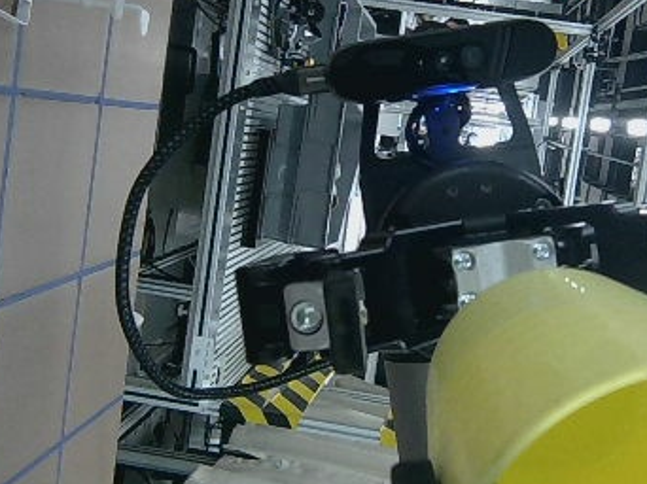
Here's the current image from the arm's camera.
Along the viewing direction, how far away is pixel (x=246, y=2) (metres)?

1.955 m.

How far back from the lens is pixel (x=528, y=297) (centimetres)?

19.2 cm.

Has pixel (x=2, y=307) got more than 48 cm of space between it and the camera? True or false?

True.

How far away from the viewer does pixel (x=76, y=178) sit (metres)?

1.155 m.

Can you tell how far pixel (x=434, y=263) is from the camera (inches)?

10.0 in.

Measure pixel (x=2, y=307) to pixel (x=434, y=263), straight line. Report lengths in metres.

0.862 m.

